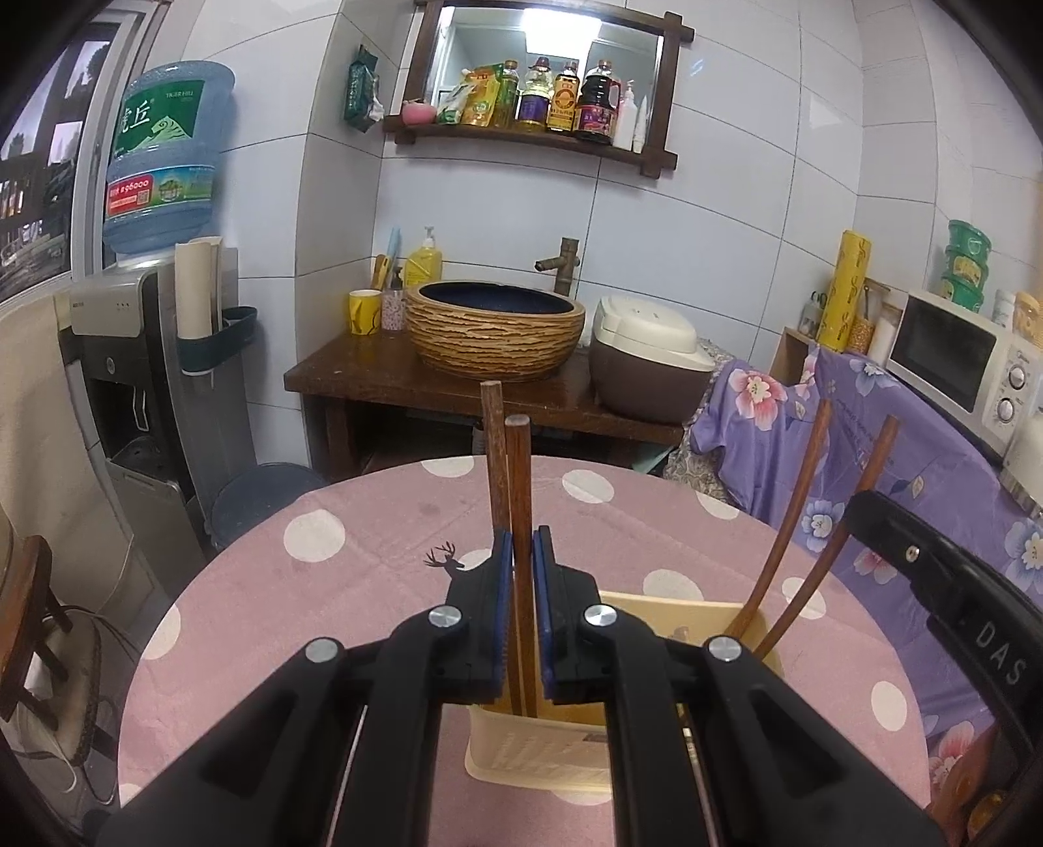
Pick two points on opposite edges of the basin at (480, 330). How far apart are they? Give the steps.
Physical size ~ 34.0 cm
Edges: (408, 324), (578, 338)
Size in the image = sqrt((578 - 408)**2 + (338 - 324)**2) = 171 px
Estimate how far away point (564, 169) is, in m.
0.89
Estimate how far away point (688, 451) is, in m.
0.74
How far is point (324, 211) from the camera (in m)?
0.69
